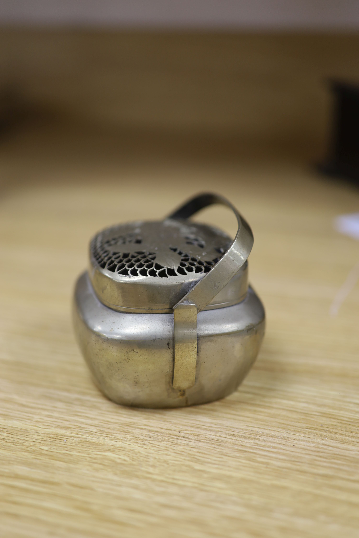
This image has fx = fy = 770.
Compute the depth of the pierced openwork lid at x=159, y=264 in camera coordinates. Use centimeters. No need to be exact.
around 36 centimeters

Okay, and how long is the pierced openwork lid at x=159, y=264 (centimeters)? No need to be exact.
around 7 centimeters

